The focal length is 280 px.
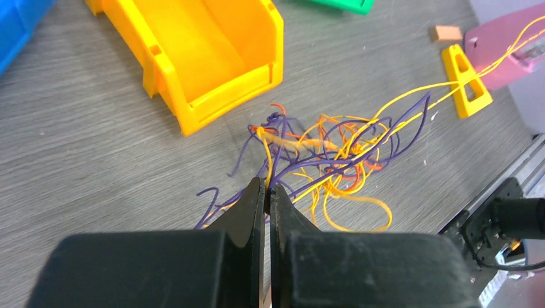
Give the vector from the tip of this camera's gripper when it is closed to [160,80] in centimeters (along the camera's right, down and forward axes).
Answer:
(-8.4, -7.6, 6.7)

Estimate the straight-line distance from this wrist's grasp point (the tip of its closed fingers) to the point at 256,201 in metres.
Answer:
0.042

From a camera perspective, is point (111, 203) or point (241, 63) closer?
point (111, 203)

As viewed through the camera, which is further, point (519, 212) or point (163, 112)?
point (519, 212)

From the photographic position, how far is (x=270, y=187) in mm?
133

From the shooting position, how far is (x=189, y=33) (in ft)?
0.953

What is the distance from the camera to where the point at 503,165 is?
51.7 cm

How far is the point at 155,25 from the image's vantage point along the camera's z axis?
10.86 inches

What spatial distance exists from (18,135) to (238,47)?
0.688ft

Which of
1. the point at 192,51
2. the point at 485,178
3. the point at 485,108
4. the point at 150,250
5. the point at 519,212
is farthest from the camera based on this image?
the point at 485,108

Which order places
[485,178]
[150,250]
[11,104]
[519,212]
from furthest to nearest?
[485,178] > [519,212] > [11,104] > [150,250]

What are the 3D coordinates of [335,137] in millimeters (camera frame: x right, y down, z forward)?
(80, -21, 350)

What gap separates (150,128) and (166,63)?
82 mm

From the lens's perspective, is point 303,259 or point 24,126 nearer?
point 303,259

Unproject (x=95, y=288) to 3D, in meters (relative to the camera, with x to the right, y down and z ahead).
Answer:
(-0.019, 0.015, 0.030)

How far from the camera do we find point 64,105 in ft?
0.754

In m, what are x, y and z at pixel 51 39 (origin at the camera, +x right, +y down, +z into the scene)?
(-0.189, -0.099, 0.235)

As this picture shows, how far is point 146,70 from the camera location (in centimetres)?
22.3

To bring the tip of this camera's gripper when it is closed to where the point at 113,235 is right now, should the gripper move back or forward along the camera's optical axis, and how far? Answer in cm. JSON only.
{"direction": "back", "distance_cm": 11.5}

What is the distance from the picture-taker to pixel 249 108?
30.6 centimetres

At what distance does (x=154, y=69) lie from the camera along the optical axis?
20.6cm

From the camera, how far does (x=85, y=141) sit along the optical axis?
232 millimetres

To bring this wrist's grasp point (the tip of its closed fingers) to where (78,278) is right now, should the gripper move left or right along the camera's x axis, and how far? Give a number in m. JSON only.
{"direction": "left", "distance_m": 0.018}

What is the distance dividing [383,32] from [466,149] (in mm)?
247

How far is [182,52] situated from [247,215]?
24.1 centimetres

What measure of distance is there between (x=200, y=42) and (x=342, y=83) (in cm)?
19.1

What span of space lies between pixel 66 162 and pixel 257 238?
22.1cm
